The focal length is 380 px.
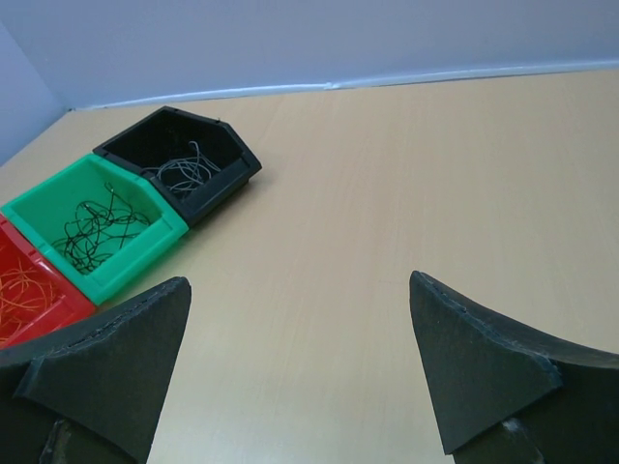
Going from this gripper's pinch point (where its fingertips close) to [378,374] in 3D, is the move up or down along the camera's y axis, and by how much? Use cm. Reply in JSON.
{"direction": "down", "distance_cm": 9.0}

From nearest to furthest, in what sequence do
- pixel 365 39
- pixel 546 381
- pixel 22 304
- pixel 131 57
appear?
pixel 546 381, pixel 22 304, pixel 365 39, pixel 131 57

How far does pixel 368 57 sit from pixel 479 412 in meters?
0.635

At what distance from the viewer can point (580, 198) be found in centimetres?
37.9

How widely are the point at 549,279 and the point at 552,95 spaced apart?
318 millimetres

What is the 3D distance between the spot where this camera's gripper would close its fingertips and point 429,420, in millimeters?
186

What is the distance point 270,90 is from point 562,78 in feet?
1.519

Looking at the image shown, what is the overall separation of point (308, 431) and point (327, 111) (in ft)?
1.513

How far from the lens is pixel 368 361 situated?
12.08 inches

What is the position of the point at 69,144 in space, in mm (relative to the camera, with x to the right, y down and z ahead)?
(-446, -167, 697)

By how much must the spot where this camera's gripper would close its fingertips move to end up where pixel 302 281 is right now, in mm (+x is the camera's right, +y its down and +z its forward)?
(-4, 27, 227)

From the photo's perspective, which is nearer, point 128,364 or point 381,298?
point 128,364

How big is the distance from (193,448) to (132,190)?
28.4cm

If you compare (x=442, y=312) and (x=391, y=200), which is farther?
(x=391, y=200)

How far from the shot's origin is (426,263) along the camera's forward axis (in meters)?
0.362

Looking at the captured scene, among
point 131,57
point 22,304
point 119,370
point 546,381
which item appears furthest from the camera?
point 131,57

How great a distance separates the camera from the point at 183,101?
2.481ft

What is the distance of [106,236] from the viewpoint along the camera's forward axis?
473 millimetres

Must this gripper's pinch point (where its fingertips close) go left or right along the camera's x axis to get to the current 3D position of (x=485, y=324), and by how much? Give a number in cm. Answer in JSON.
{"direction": "right", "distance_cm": 4.7}

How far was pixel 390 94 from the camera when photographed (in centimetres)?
59.4

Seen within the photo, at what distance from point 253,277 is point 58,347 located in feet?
1.024

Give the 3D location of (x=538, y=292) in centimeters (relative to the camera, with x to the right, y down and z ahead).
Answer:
(19.1, 4.8, 31.9)

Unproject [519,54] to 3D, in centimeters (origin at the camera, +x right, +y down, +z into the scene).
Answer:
(31.4, -27.2, 57.0)

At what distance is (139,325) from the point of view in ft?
0.349

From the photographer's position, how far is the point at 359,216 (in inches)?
16.63

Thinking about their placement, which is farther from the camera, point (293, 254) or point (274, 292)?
point (293, 254)

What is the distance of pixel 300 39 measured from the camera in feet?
2.066
